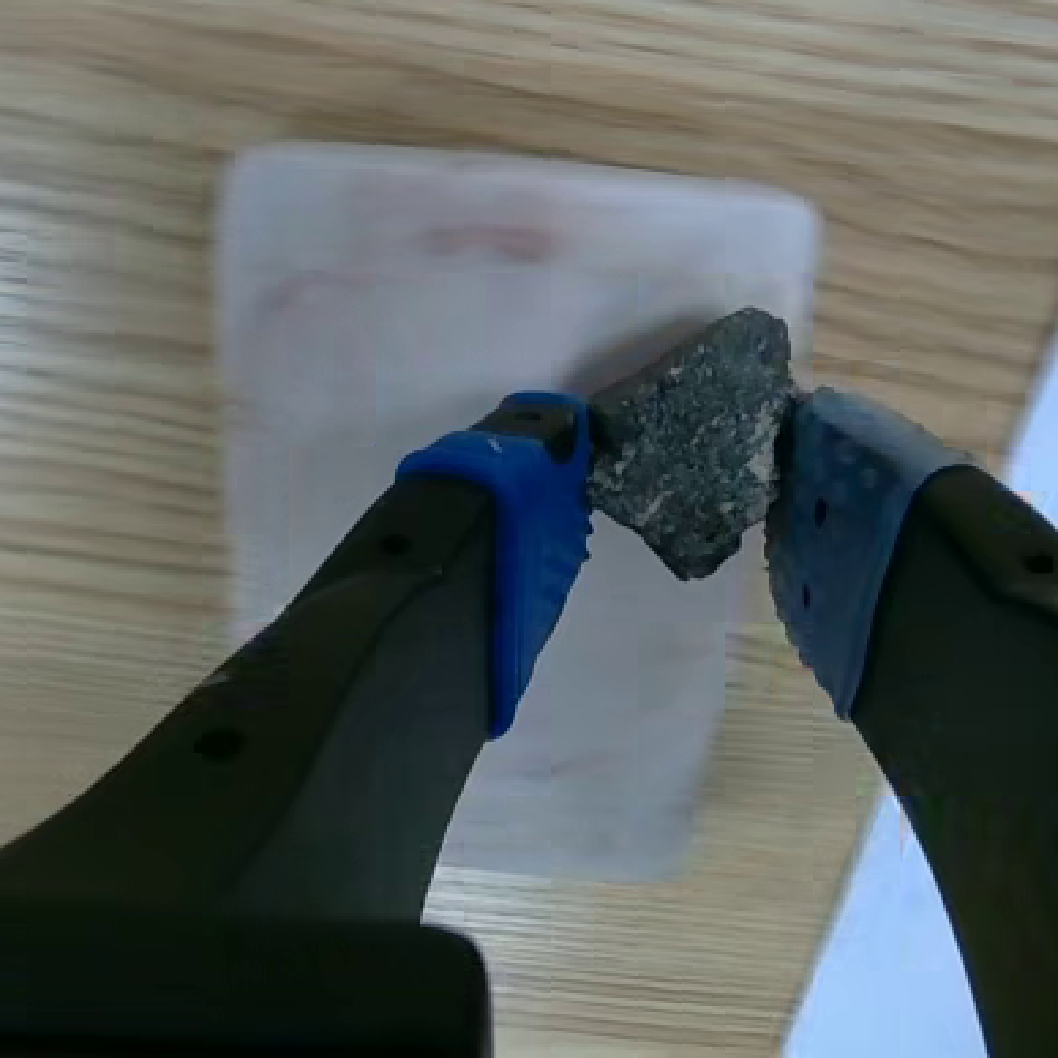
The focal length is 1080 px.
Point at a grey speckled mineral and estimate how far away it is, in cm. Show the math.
Location: (693, 440)
Opposite edges: (658, 554), (705, 327)
Span in pixels = √((705 − 658)² + (554 − 327)²) = 232 px
True span ≈ 2.9 cm
Distance = focal length × true span / span in pixels = 1080 × 2.9 / 232 = 13.5 cm
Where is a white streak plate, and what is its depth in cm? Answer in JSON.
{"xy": [394, 323], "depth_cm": 12.0}
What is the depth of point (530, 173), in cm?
11.5
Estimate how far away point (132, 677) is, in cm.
15.9
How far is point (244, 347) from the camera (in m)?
0.122
